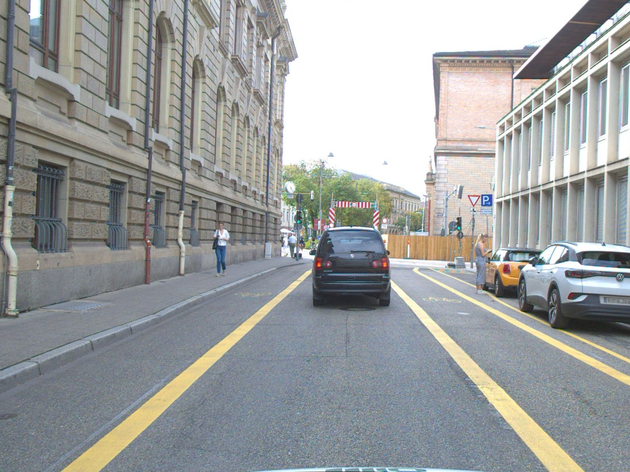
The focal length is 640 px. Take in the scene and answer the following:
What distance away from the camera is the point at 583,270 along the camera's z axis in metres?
11.3

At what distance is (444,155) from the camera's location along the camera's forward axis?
5894 centimetres

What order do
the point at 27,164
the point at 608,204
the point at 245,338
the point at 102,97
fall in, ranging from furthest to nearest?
the point at 608,204 → the point at 102,97 → the point at 27,164 → the point at 245,338

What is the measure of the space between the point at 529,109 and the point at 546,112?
3915 mm

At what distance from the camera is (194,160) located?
23.0 meters

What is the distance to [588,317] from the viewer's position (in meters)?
11.3

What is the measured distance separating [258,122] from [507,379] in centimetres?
3182

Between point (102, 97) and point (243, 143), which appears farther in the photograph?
point (243, 143)

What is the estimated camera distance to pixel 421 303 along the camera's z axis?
50.5 feet

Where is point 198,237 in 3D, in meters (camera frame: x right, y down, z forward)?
(-4.36, 0.06, 24.07)

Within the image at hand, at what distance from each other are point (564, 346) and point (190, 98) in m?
16.2

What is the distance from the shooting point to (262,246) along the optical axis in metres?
40.0

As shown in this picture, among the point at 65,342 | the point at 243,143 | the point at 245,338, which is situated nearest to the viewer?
the point at 65,342

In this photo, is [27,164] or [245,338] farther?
[27,164]

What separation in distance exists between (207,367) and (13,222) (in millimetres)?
4798

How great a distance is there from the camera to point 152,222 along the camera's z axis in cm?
1807

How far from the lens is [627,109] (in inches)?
850

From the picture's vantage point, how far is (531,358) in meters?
8.50

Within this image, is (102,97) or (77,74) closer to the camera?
(77,74)

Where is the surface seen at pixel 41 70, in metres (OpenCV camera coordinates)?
(-4.87, -2.83, 11.56)

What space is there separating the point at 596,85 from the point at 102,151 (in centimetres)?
1846

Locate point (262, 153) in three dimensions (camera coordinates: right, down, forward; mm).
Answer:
(-3444, -5120, 41598)

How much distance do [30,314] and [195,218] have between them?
13419mm
